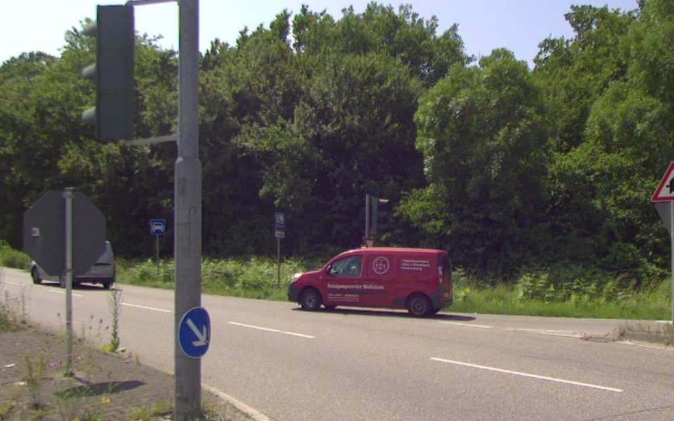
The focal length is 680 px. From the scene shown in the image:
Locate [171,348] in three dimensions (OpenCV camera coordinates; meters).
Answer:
(-2.47, 2.00, 10.20)

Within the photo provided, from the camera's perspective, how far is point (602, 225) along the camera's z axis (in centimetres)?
2572

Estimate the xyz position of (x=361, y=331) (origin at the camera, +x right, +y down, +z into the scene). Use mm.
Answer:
(498, 2280, 13209)

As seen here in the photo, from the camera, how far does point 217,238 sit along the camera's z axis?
32378 mm

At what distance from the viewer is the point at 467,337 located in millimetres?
12353

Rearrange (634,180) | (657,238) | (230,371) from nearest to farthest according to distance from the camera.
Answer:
1. (230,371)
2. (657,238)
3. (634,180)

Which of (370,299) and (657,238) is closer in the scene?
(370,299)

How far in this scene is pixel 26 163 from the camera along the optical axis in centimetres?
4258

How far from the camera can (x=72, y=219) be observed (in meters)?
7.75

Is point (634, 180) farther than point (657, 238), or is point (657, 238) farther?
point (634, 180)

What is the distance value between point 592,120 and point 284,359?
25.2 m

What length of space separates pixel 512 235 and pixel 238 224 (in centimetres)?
1341

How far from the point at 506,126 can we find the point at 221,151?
15267 mm

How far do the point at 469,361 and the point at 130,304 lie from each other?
37.0ft

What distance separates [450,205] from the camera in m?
27.0

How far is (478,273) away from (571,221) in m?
4.75

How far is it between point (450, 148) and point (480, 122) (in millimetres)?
1955

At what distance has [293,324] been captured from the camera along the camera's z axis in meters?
14.3

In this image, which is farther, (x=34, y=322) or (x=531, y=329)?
(x=531, y=329)

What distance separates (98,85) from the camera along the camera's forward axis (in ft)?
19.7

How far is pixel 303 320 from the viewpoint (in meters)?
15.1

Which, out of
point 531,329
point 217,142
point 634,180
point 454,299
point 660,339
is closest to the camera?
point 660,339

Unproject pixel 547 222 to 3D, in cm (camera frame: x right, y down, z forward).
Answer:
(773, 42, 2450)
